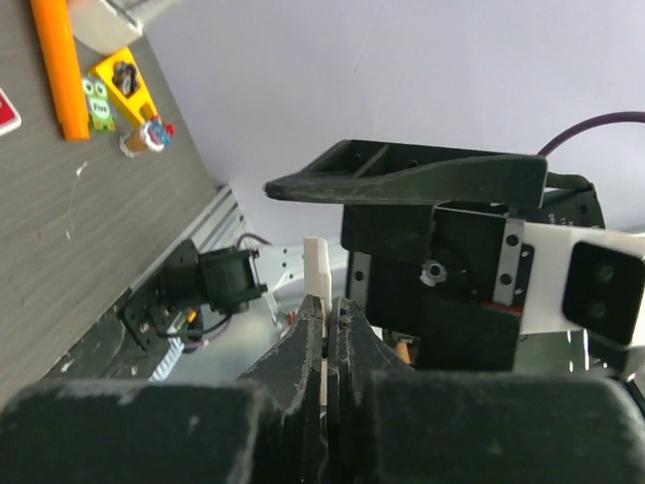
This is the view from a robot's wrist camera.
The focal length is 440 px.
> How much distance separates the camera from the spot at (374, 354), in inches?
3.4in.
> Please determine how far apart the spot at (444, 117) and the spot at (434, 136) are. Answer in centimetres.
3.7cm.
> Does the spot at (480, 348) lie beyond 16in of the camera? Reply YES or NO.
NO.
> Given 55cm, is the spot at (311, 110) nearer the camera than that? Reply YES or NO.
NO.
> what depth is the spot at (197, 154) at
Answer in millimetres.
803mm.
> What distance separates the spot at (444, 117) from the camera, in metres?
0.762m.
